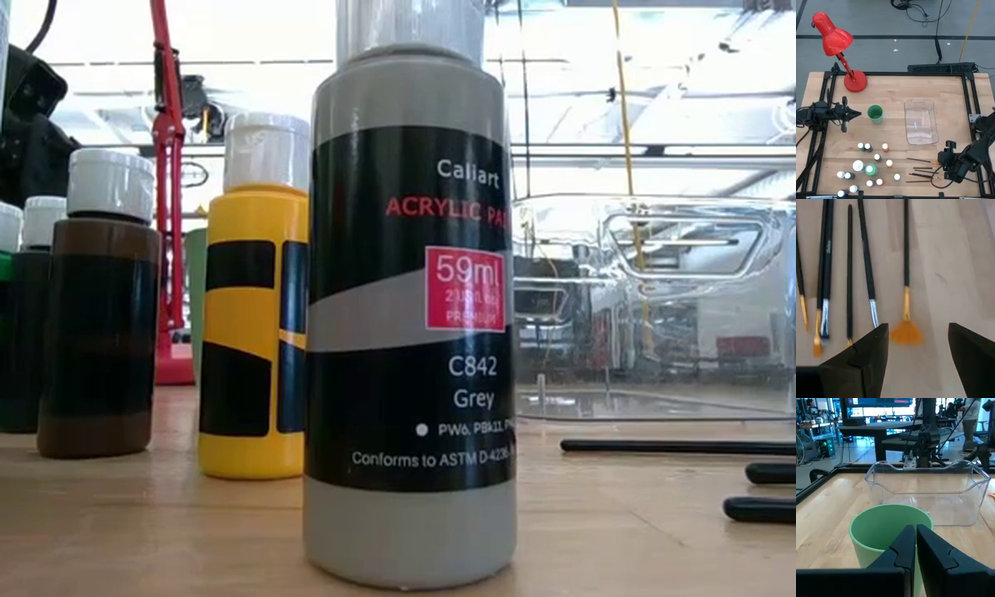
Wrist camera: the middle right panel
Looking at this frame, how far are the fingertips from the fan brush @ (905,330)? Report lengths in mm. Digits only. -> 58
